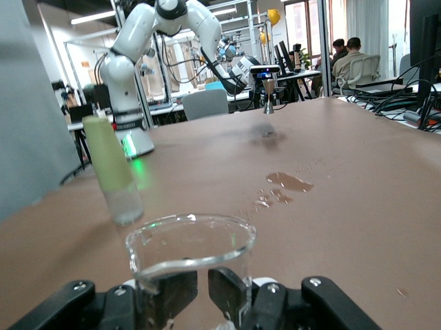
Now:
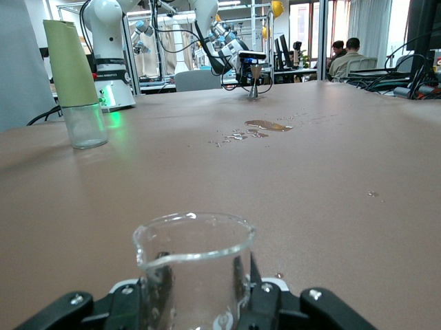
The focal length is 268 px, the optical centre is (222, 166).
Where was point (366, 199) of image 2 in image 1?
[396, 300]
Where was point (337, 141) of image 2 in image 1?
[358, 206]
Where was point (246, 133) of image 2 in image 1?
[270, 195]
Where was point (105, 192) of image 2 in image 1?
hidden
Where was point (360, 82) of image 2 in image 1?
[367, 102]
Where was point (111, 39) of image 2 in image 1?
[126, 93]
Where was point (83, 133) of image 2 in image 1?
[123, 211]
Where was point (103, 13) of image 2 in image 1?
[117, 74]
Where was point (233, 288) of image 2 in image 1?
moved
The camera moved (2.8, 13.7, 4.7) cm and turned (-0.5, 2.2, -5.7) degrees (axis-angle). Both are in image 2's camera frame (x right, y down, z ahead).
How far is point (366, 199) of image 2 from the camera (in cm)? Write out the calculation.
Same point in image 1: (396, 300)
Lens distortion: small
With the camera's turn undone = (396, 300) rotated by (0.5, -2.2, 5.7) degrees = (367, 310)
Shift in y = 310 - 199 = 111 px
Pixels from centre = 310 - 166 = 144 px
Depth = (focal length * move down - pixels from centre * move ahead) / shift = (268 * 13.7 - 144 * 4.7) / 111 = (3671.6 - 676.8) / 111 = 2994.8 / 111 = 27.0 cm
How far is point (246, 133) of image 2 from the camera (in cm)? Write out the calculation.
Same point in image 1: (270, 195)
Lens distortion: small
With the camera's turn undone = (270, 195) rotated by (0.5, -2.2, 5.7) degrees = (256, 197)
Shift in y = 197 - 133 = 64 px
Pixels from centre = 197 - 166 = 31 px
Depth = (focal length * move down - pixels from centre * move ahead) / shift = (268 * 13.7 - 31 * 4.7) / 64 = (3671.6 - 145.7) / 64 = 3525.9 / 64 = 55.1 cm
